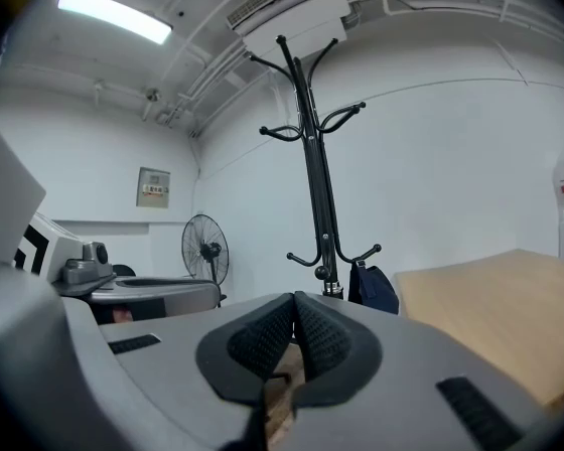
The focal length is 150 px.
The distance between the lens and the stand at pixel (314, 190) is 373 mm.
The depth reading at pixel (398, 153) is 970 mm.
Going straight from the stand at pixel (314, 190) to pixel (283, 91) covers 2039 mm.
